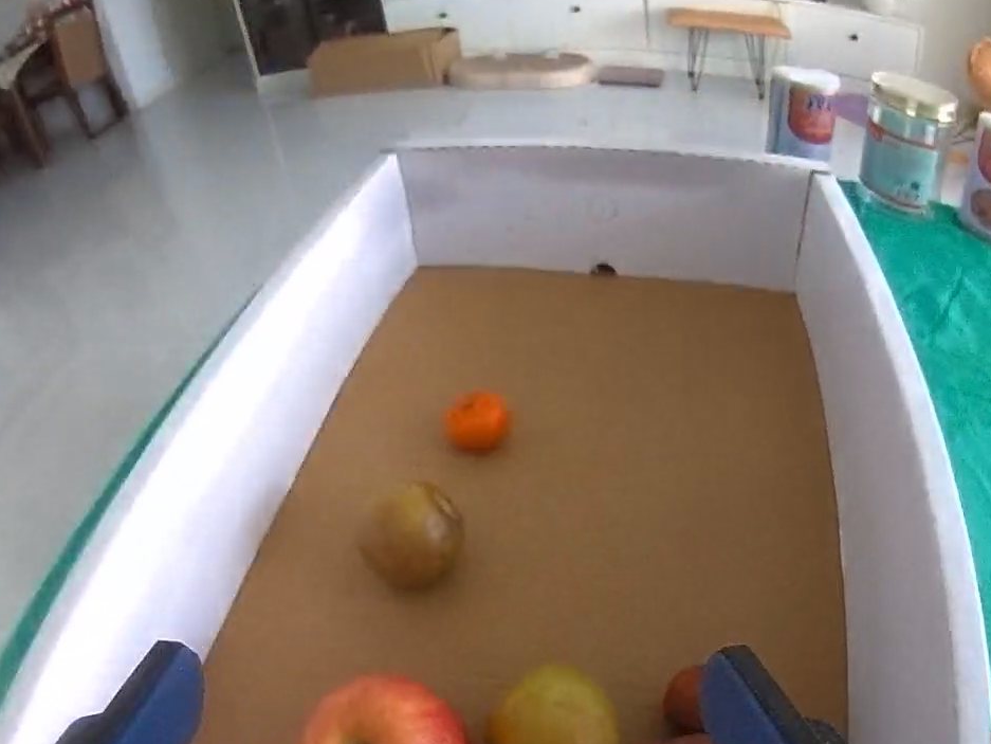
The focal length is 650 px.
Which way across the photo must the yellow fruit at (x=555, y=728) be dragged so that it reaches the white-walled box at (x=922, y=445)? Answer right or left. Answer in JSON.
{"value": "right"}

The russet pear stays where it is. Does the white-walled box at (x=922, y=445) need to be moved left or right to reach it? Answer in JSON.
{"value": "left"}

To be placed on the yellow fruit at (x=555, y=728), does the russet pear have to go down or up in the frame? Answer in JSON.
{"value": "down"}

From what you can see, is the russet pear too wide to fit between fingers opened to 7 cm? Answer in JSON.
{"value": false}

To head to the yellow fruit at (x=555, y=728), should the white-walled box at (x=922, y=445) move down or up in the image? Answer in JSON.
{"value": "down"}

